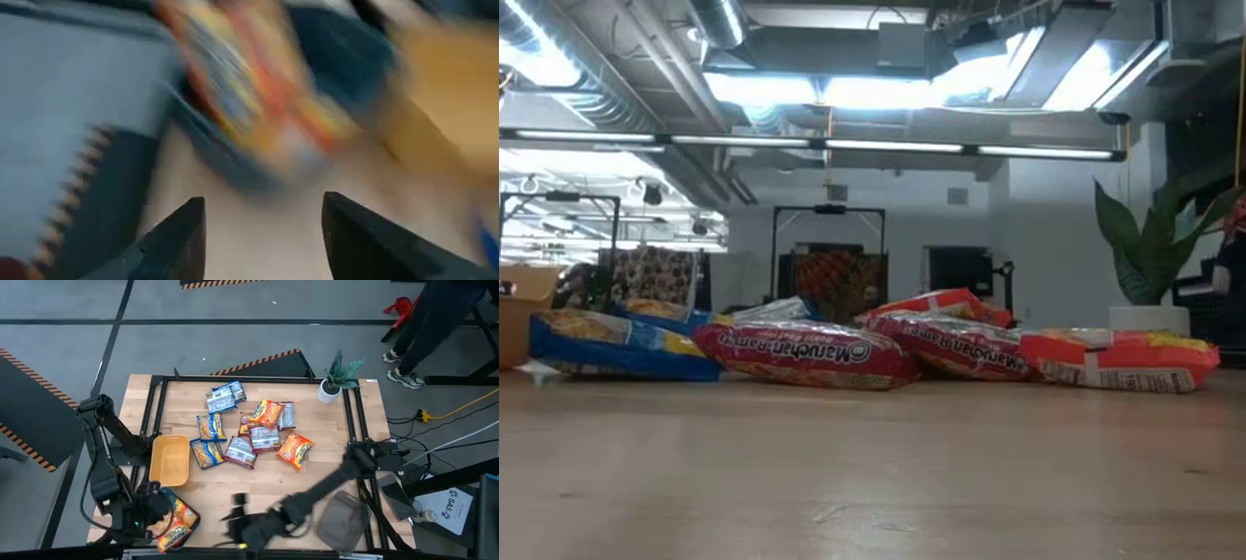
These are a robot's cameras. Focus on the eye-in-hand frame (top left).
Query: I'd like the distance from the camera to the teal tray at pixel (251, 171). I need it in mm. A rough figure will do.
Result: The depth is 324 mm.
